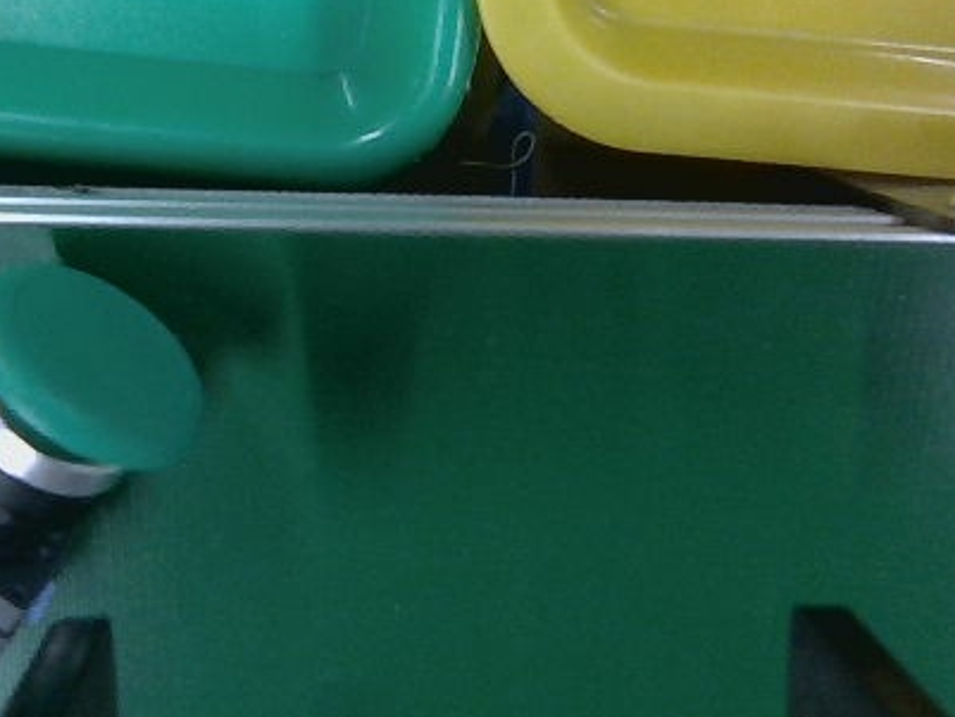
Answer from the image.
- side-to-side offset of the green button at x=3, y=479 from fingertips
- Left 65 millimetres.
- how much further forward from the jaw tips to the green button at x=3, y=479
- 6 millimetres.
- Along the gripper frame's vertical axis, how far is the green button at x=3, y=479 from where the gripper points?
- Up 21 millimetres.
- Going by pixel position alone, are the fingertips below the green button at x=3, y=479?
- Yes.
